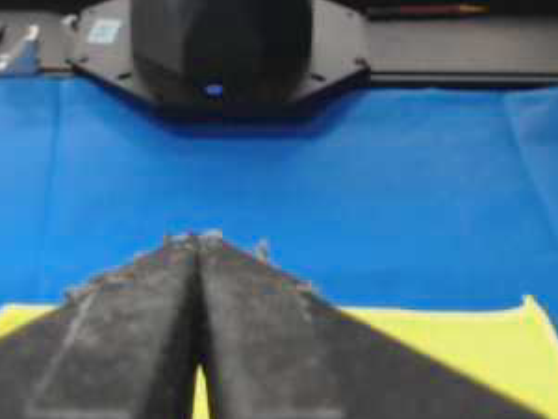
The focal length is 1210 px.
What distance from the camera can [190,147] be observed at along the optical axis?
2.605 ft

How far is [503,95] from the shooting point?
0.883 meters

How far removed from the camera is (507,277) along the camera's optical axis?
2.229 feet

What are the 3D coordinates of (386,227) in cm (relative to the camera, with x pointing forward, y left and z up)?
(72.1, -6.4, -1.1)

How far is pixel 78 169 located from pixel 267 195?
4.83 inches

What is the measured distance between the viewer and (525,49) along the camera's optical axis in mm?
962

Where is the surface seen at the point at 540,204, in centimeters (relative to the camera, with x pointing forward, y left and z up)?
(75.0, -16.0, 0.3)

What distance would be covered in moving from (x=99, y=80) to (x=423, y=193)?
0.811 ft

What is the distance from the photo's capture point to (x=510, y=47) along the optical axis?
0.965 m

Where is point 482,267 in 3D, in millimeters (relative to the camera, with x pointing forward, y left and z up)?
(688, -115, -33)

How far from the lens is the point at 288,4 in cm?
81.5

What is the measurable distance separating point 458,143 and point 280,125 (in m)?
0.120

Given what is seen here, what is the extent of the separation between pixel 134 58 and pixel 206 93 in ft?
0.242

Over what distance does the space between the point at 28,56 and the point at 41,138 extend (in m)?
0.108

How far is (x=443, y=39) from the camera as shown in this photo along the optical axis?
0.970 m

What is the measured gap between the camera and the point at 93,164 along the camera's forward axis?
0.769 meters

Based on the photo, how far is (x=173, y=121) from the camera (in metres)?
0.817

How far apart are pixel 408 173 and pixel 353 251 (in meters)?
0.103
